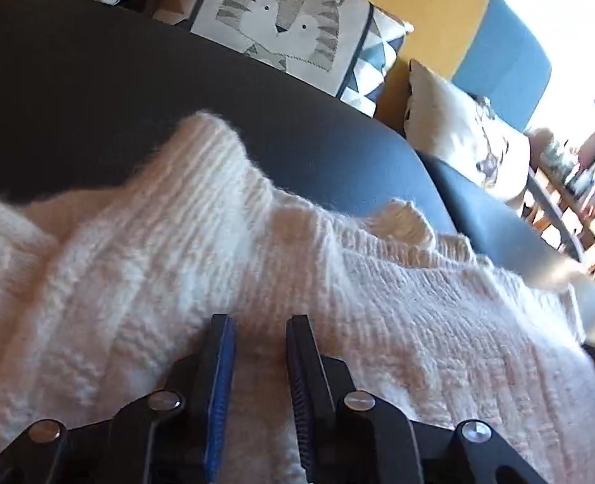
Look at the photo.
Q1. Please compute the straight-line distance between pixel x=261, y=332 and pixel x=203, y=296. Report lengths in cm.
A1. 2.3 centimetres.

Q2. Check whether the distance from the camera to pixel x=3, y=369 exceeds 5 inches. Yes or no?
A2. No.

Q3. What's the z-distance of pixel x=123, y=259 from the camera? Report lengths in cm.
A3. 11.1 centimetres.

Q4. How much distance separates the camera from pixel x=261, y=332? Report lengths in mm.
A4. 126 millimetres.

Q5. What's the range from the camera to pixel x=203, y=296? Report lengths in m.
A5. 0.122 metres.

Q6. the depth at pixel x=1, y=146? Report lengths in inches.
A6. 5.6 inches.

